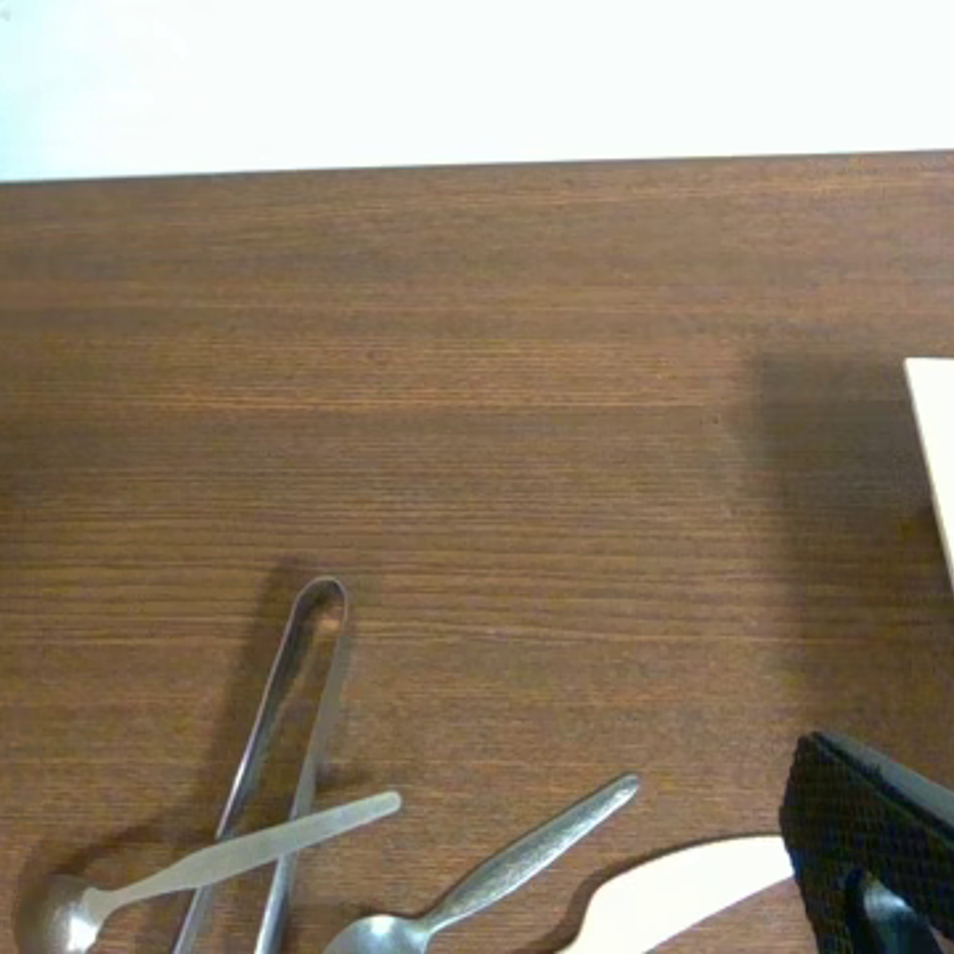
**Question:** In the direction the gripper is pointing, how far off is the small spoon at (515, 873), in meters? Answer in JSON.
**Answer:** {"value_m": 0.131}

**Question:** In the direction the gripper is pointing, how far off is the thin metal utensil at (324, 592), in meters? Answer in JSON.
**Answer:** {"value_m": 0.215}

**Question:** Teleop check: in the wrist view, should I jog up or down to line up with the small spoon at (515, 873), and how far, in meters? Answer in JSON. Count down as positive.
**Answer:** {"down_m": 0.174}

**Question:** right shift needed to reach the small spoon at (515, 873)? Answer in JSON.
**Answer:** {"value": true}

